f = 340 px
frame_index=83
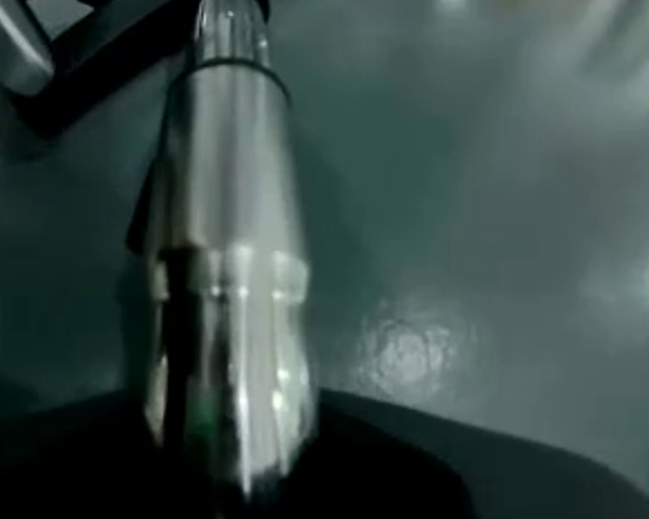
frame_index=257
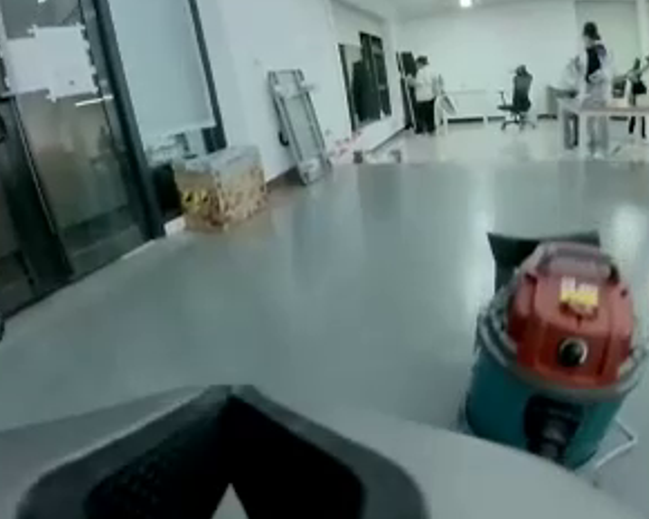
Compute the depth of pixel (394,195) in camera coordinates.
Approximately 2.610 m.
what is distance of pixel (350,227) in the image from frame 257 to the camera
It's roughly 2.132 m from the lens.
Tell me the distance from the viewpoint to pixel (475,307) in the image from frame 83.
The camera is 0.165 m from pixel (475,307) in the image from frame 83.
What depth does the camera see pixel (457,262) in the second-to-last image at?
It's roughly 0.172 m from the lens.
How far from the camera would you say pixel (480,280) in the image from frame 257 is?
Somewhere near 1.449 m.
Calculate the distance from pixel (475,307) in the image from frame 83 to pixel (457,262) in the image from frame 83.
It comes to 0.023 m.
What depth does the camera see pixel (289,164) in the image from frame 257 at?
Depth: 3.289 m.
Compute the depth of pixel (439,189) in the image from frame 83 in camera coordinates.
Approximately 0.187 m.
